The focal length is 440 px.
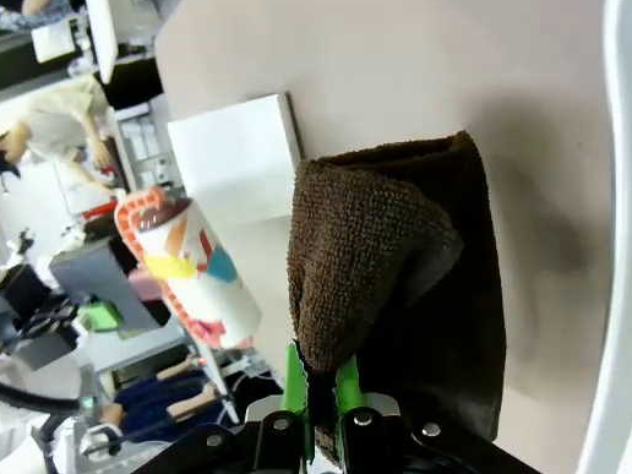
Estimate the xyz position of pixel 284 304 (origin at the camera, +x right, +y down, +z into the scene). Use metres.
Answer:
(-0.041, 0.088, 0.579)

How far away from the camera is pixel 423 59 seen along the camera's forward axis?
0.743 ft

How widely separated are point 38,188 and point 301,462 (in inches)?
207.90

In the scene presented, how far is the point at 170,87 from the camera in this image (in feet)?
2.417

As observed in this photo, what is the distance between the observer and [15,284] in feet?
1.177

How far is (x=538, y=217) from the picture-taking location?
0.647ft

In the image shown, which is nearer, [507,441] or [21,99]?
[507,441]

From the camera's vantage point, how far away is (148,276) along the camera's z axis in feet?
1.008

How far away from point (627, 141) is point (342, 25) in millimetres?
207

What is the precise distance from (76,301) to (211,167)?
0.174 meters

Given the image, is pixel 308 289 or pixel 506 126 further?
pixel 506 126

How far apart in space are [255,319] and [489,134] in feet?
0.649

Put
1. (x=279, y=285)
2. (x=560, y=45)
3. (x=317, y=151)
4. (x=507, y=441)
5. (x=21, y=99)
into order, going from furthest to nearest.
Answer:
(x=21, y=99)
(x=279, y=285)
(x=317, y=151)
(x=507, y=441)
(x=560, y=45)

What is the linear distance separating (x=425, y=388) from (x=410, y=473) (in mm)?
55

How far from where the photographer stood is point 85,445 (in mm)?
2026

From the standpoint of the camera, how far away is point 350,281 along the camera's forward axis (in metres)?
0.125

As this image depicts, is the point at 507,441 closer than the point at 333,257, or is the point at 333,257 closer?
the point at 333,257

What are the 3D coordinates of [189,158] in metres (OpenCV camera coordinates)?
(-0.119, -0.074, 0.404)

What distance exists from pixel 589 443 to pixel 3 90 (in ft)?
18.459

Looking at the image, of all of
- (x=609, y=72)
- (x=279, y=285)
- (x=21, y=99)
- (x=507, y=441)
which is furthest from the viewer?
(x=21, y=99)

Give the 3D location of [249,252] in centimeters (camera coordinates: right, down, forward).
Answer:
(-9.6, 2.3, 64.1)

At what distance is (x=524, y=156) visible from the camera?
0.629ft

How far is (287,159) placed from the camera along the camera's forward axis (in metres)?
0.388
